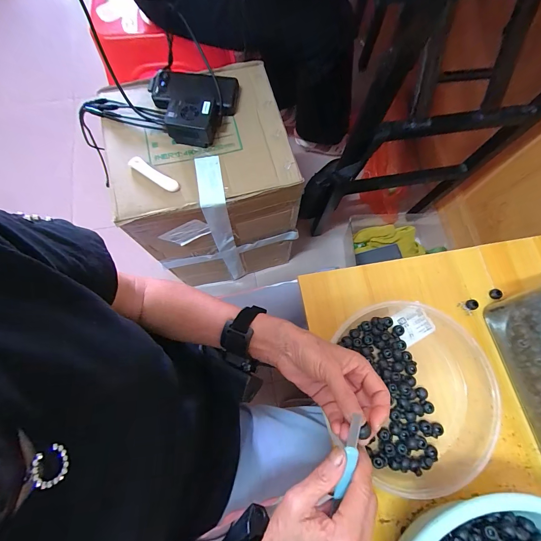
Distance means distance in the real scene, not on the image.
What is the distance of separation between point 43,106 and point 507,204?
158.8 cm

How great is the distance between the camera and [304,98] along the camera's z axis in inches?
41.36

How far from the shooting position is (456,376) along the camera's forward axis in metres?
0.41

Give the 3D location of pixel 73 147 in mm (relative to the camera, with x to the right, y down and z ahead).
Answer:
(-794, -496, 1175)

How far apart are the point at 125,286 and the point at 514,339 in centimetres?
48.8

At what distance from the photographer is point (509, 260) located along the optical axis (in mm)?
458

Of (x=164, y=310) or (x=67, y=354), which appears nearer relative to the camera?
(x=67, y=354)

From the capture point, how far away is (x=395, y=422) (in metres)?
0.38

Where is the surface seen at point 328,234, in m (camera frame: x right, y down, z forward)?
(0.204, -0.129, 1.017)

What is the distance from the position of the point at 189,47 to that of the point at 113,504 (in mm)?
750

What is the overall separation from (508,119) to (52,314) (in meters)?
0.77

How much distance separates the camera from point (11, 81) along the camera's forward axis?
3.629ft

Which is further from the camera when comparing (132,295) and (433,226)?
(433,226)

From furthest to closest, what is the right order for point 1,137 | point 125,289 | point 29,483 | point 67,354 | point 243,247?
point 1,137, point 243,247, point 125,289, point 67,354, point 29,483

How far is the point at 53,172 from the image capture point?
1243 millimetres

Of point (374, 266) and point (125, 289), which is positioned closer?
point (125, 289)

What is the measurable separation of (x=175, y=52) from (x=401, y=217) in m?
0.79

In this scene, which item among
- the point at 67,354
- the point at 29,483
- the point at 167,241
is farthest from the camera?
the point at 167,241

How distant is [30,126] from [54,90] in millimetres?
172

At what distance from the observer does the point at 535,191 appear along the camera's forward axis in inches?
26.70

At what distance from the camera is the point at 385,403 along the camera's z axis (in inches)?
10.85

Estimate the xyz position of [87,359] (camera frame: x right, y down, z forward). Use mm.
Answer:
(-133, 65, 213)

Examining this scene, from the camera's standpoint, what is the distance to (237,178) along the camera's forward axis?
520 mm
